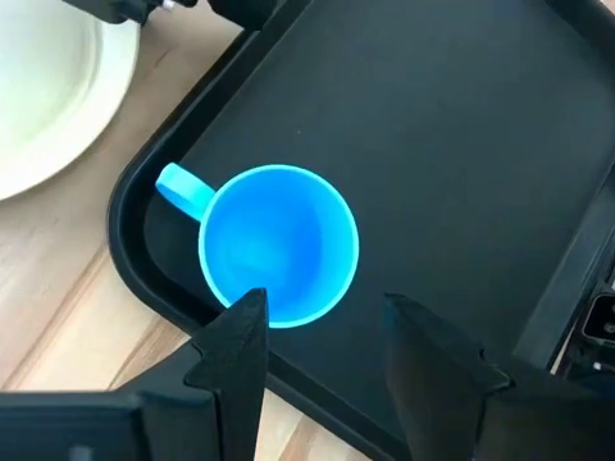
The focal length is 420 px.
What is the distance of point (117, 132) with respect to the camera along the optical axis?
0.302m

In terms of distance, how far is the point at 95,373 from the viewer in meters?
0.280

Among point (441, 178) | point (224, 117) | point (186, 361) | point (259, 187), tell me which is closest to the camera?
point (186, 361)

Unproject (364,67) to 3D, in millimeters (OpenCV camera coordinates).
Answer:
(49, -141, 362)

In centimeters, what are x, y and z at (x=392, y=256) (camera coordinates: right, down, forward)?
(7.1, 2.2, 35.1)

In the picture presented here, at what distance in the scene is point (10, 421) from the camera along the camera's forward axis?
0.111 ft

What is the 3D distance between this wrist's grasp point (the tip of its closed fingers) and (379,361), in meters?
0.248

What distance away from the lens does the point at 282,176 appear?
23.6 cm

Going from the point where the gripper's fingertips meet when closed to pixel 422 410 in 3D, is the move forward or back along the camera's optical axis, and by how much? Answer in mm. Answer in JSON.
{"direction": "back", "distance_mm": 26}

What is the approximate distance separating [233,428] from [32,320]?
27.3 centimetres

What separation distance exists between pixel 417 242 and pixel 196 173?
0.191 meters

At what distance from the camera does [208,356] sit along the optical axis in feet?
0.221

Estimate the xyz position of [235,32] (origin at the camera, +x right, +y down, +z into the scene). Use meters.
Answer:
(-0.059, -0.160, 0.334)

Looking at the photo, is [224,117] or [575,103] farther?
[575,103]

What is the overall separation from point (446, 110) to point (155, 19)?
25.7 cm

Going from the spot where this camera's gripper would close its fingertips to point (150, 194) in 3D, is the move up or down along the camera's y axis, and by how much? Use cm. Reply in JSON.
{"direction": "up", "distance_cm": 4.7}

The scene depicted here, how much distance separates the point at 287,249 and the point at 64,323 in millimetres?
165

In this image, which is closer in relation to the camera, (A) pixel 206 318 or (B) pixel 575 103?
(A) pixel 206 318

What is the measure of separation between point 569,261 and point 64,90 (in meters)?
0.456

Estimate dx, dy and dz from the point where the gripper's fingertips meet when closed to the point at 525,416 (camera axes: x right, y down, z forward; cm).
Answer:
(2.3, 0.3, -5.7)

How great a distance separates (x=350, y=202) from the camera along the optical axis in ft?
1.135

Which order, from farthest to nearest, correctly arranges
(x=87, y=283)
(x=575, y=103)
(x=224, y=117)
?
(x=575, y=103) → (x=224, y=117) → (x=87, y=283)

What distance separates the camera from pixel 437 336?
3.13 inches

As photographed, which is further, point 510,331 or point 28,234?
point 510,331

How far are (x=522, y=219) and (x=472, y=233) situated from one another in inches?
2.22

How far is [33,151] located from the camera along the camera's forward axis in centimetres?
28.2

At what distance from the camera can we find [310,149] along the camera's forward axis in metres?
0.341
